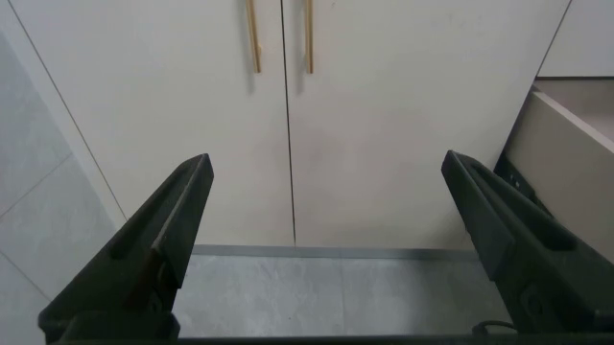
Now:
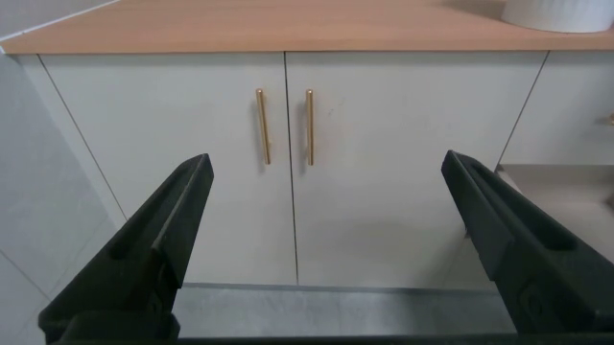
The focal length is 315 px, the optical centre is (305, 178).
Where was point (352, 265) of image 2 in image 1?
[357, 221]
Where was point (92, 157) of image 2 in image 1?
[49, 74]
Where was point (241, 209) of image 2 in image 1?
[228, 144]
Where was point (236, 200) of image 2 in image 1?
[222, 132]
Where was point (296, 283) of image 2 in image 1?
[294, 244]
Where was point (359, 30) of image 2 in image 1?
out of view
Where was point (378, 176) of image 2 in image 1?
[390, 96]
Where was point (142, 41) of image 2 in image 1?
out of view
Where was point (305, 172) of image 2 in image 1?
[303, 91]
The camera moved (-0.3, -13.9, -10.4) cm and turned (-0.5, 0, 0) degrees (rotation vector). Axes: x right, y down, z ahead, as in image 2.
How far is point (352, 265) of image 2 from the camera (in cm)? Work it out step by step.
Match in image 1: (357, 221)
Lens distortion: small
Without the rotation = (357, 221) rotated by (0.5, 0, 0) degrees = (357, 218)
Shift in y = 218 − 265 = -47 px
Pixels from centre = 218 − 178 = 40 px
Depth = (focal length × move down − pixels from centre × move ahead) / shift = (315 × (-13.9) − 40 × (-10.4)) / (-47) = (-4378.5 − (-416)) / (-47) = -3962.5 / (-47) = 84.3 cm
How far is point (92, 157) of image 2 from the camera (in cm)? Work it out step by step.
Match in image 1: (49, 74)
Lens distortion: small
Without the rotation = (49, 74) rotated by (0.5, 0, 0) degrees = (48, 71)
Shift in y = 71 − 157 = -86 px
Pixels from centre = 71 − 178 = -107 px
Depth = (focal length × move down − pixels from centre × move ahead) / shift = (315 × (-13.9) − (-107) × (-10.4)) / (-86) = (-4378.5 − 1112.8) / (-86) = -5491.3 / (-86) = 63.9 cm
